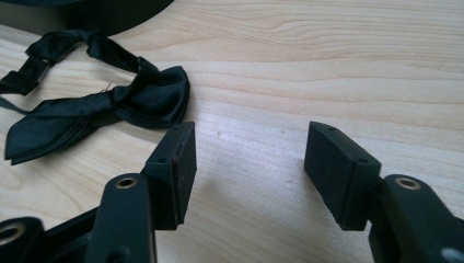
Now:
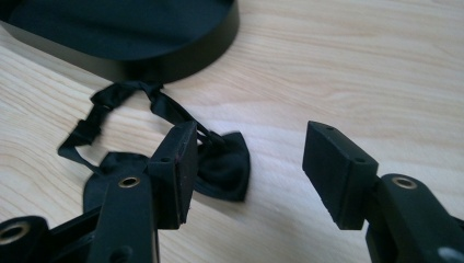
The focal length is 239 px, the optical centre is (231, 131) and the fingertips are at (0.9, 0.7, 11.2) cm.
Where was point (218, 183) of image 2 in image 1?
[152, 113]
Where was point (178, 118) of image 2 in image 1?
[116, 60]
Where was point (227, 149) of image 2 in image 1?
[164, 81]
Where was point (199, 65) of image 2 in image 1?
[145, 15]
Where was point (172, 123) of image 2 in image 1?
[112, 65]
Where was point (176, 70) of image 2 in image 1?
[121, 20]
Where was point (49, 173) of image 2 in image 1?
out of view
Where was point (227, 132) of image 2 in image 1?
[167, 68]
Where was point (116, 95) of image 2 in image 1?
[55, 47]
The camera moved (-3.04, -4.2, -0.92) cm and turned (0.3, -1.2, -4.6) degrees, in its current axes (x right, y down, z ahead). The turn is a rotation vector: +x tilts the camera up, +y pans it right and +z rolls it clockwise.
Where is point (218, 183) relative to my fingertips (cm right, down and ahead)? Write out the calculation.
Same point in image 1: (152, 113)
Lens distortion: small
Without the rotation = (152, 113) rotated by (-0.3, 1.2, 4.6) degrees = (159, 108)
Parallax in y = 108 - 183 = -75 px
Pixels from centre = 108 - 131 = -23 px
Depth = (focal length * move down - pixels from centre * move ahead) / parallax = (239 * (-4.2) - (-23) * (-0.92)) / (-75) = (-1003.8 - 21.16) / (-75) = -1024.96 / (-75) = 13.7 cm
Right of the camera = (x - centre x) * depth / focal length = (218 - 231) * 13.7 / 239 = -0.7 cm
Down from the camera = (y - centre y) * depth / focal length = (183 - 131) * 13.7 / 239 = 3.0 cm
Offset = (right, down, depth) - fingertips = (-0.7, 3.0, 13.7) - (0.9, 0.7, 11.2) = (-1.6, 2.3, 2.5) cm
Between the fingers? no
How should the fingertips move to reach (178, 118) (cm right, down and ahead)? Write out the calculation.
Same point in image 1: (116, 60)
Lens distortion: small
Without the rotation = (116, 60) rotated by (-0.3, 1.2, 4.6) degrees = (128, 53)
Parallax in y = 53 - 118 = -65 px
Pixels from centre = 53 - 131 = -78 px
Depth = (focal length * move down - pixels from centre * move ahead) / parallax = (239 * (-4.2) - (-78) * (-0.92)) / (-65) = (-1003.8 - 71.76) / (-65) = -1075.56 / (-65) = 16.5 cm
Right of the camera = (x - centre x) * depth / focal length = (178 - 231) * 16.5 / 239 = -3.7 cm
Down from the camera = (y - centre y) * depth / focal length = (118 - 131) * 16.5 / 239 = -0.9 cm
Offset = (right, down, depth) - fingertips = (-3.7, -0.9, 16.5) - (0.9, 0.7, 11.2) = (-4.6, -1.6, 5.3) cm
Between the fingers? no
